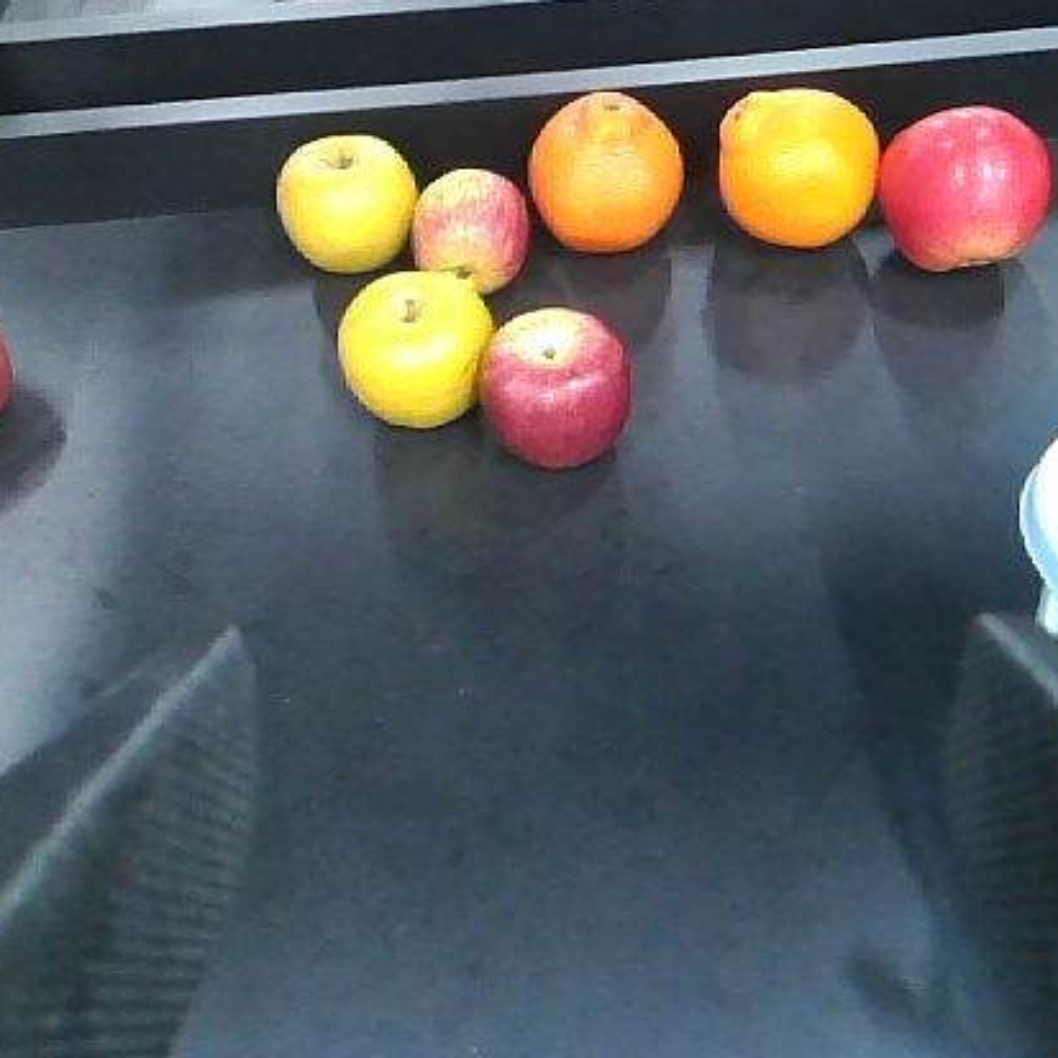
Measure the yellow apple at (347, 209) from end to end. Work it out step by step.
Actual span ≈ 8.0 cm
Opposite edges: (347, 134), (347, 272)
Span in pixels = 272 - 134 = 138 px
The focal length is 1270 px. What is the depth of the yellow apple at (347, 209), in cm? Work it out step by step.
Depth = focal length * actual span / span in pixels = 1270 * 8.0 / 138 = 73.6 cm
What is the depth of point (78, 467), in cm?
65.6
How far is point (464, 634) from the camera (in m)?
0.581
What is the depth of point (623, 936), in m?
0.488
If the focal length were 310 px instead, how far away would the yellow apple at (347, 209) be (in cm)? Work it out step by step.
Depth = focal length * actual span / span in pixels = 310 * 8.0 / 138 = 18.0 cm
